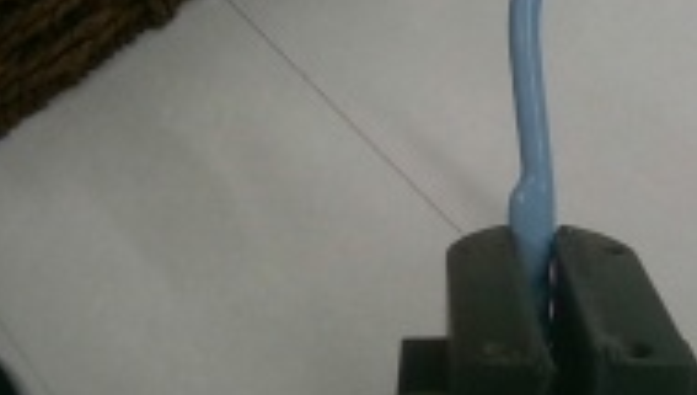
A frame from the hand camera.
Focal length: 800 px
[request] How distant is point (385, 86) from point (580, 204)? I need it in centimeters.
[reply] 6
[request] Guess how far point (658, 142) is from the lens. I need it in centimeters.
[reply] 19
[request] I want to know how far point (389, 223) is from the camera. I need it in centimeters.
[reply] 19
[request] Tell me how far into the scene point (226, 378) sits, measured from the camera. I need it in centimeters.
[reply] 18
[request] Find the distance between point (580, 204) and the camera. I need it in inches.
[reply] 7
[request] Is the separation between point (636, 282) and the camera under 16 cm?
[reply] yes
